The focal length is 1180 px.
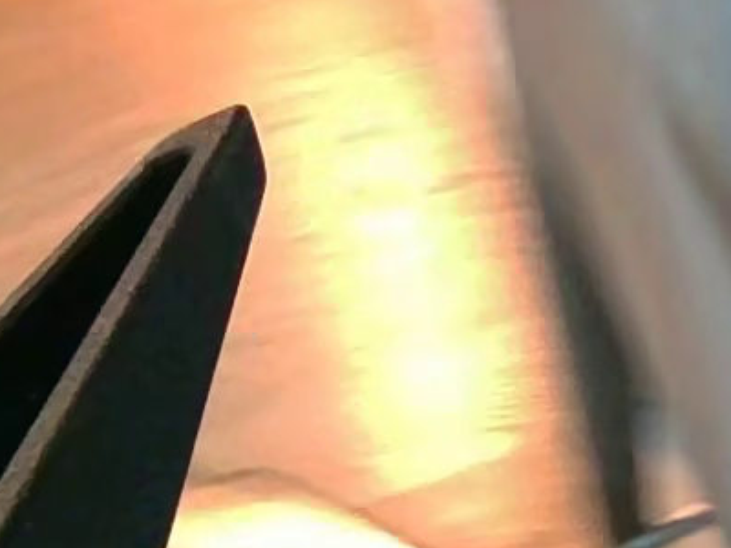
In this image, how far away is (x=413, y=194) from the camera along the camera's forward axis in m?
1.182

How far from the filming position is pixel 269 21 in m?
1.513

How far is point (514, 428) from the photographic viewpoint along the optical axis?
37.44 inches

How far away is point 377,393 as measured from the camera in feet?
3.357

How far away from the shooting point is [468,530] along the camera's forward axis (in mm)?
902

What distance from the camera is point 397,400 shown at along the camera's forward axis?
3.312 ft

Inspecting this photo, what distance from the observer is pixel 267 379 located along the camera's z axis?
1.075m

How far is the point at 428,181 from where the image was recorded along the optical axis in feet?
3.898
